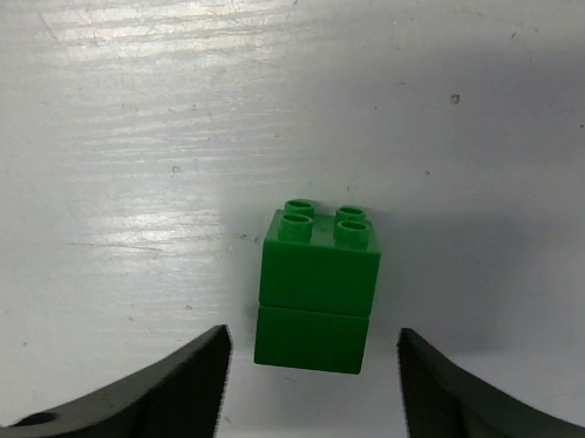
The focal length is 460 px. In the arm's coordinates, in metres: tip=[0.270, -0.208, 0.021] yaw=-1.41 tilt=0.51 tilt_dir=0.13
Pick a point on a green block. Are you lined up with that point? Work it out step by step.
Green block: pixel (293, 337)
Spot straight below the gripper: (311, 336)
Error right in the picture: about -0.005 m
Error up in the picture: about 0.009 m
Picture right, in the arm's axes = (cos(yaw), sin(yaw)) = (cos(-1.41), sin(-1.41)) = (0.160, -0.987)
Picture up, in the arm's axes = (-sin(yaw), cos(yaw)) = (0.987, 0.160)
Move = error right * picture right + error up * picture up = -0.005 * (0.160, -0.987) + 0.009 * (0.987, 0.160) = (0.008, 0.006) m
Goal = tip + move = (0.270, -0.208) + (0.008, 0.006) = (0.278, -0.202) m
Length of the move = sqrt(0.008^2 + 0.006^2) = 0.010 m
Lined up (within 0.02 m)? 0.010 < 0.02, so yes
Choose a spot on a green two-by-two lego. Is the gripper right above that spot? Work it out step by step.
Green two-by-two lego: pixel (320, 258)
Spot straight below the gripper: (311, 336)
Error right in the picture: about 0.003 m
Error up in the picture: about 0.033 m
Picture right, in the arm's axes = (cos(yaw), sin(yaw)) = (cos(-1.41), sin(-1.41)) = (0.160, -0.987)
Picture up, in the arm's axes = (-sin(yaw), cos(yaw)) = (0.987, 0.160)
Move = error right * picture right + error up * picture up = 0.003 * (0.160, -0.987) + 0.033 * (0.987, 0.160) = (0.033, 0.002) m
Goal = tip + move = (0.270, -0.208) + (0.033, 0.002) = (0.303, -0.206) m
Length of the move = sqrt(0.033^2 + 0.002^2) = 0.033 m
Lined up (within 0.02 m)? 0.033 >= 0.02, so no
